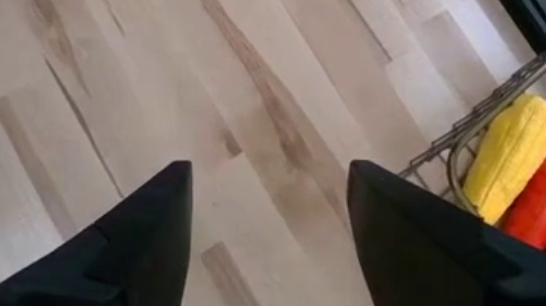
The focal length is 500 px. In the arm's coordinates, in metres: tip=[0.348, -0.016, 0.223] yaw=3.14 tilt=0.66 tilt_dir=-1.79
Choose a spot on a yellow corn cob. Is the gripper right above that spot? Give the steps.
Yellow corn cob: at (517, 142)
Where the gripper would land: (195, 227)
Error right in the picture ~ 0.227 m
Error up in the picture ~ 0.059 m
Picture right, in the arm's axes = (cos(yaw), sin(yaw)) = (cos(3.14), sin(3.14)) = (-1.000, 0.002)
Picture up, in the arm's axes = (-sin(yaw), cos(yaw)) = (-0.002, -1.000)
Move = error right * picture right + error up * picture up = 0.227 * (-1.000, 0.002) + 0.059 * (-0.002, -1.000) = (-0.227, -0.059) m
New position = tip + move = (0.348, -0.016) + (-0.227, -0.059) = (0.121, -0.075) m
Distance to move = sqrt((-0.227)**2 + (-0.059)**2) = 0.235 m
Lined up (within 0.02 m)? 0.235 >= 0.02, so no
